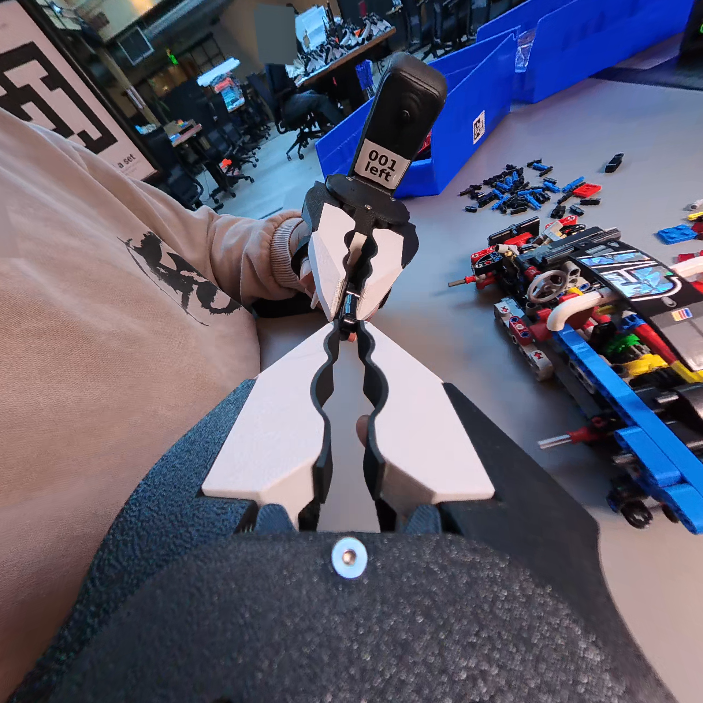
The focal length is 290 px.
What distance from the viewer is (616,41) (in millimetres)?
445

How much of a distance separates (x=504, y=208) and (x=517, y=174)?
0.07 meters

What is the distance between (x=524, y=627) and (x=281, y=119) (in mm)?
4889

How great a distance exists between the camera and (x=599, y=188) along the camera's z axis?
11.48 inches

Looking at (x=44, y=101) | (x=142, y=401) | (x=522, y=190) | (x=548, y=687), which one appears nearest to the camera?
(x=548, y=687)

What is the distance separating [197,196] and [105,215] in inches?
147.64

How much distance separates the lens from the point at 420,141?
0.22 m

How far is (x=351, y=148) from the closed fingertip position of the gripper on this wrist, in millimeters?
505

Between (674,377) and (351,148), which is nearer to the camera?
(674,377)

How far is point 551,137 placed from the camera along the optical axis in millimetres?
400

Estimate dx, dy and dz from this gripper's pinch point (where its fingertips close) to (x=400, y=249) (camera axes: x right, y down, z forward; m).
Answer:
(0.035, -0.059, 0.059)

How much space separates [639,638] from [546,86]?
67.7cm

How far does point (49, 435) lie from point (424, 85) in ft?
0.98

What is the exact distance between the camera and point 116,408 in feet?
0.62

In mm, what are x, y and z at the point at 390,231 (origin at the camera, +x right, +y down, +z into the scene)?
(29, -91, 223)

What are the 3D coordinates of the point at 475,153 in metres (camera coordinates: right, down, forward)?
(0.193, -0.309, 0.460)

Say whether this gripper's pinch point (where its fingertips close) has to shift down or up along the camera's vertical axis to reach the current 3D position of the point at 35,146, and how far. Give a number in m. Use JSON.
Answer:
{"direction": "up", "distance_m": 0.155}

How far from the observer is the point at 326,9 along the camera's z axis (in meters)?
3.90

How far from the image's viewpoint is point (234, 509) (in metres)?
0.06

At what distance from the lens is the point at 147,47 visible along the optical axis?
15.879ft

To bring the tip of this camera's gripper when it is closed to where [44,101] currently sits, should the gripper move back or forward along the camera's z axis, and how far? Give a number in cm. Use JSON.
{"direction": "forward", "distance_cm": 35.2}

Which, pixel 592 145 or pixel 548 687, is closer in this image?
pixel 548 687

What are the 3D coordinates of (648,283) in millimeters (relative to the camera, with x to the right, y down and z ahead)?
(139, -32, 138)

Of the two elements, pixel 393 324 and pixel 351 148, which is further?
pixel 351 148

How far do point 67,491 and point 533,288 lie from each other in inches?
11.32

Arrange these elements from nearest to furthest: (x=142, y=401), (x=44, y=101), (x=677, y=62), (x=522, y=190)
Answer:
1. (x=142, y=401)
2. (x=522, y=190)
3. (x=677, y=62)
4. (x=44, y=101)

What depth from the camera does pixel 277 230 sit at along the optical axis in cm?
33.4
